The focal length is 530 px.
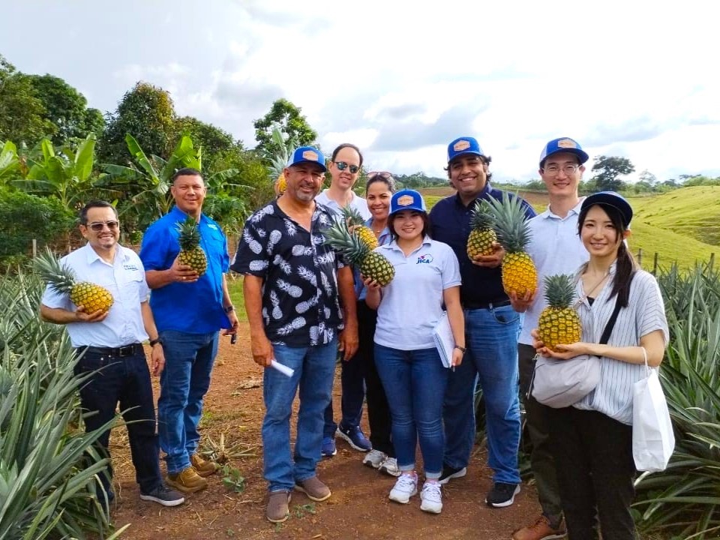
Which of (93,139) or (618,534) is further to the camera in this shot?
(93,139)

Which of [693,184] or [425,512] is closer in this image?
[425,512]

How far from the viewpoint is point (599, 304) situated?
9.36ft

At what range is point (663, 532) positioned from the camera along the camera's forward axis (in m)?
3.56

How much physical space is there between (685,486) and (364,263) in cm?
256

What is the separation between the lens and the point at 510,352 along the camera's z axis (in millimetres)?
3969

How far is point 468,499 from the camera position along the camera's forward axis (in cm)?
425

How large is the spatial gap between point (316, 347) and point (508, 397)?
1.51 metres

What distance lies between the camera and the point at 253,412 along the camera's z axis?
6371 mm

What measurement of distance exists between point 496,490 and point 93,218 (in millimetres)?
3675

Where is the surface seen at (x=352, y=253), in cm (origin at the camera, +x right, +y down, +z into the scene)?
(-6, -12, 385)

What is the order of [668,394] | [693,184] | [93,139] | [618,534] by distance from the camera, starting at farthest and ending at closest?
[693,184] > [93,139] > [668,394] > [618,534]

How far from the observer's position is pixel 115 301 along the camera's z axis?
3863 millimetres

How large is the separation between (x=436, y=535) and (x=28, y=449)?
2716 millimetres

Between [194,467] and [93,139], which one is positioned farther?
[93,139]

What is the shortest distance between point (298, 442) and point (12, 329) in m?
3.09

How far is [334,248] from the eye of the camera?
4.05 meters

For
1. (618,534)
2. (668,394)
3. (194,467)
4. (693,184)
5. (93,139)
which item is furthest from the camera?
(693,184)

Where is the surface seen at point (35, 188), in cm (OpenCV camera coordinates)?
(-1024, -257, 1664)

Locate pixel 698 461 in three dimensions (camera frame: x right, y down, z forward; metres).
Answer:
(2.16, 1.22, 3.36)

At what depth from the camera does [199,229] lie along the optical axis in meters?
4.49

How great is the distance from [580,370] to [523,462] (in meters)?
2.18

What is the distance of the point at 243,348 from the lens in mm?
9523
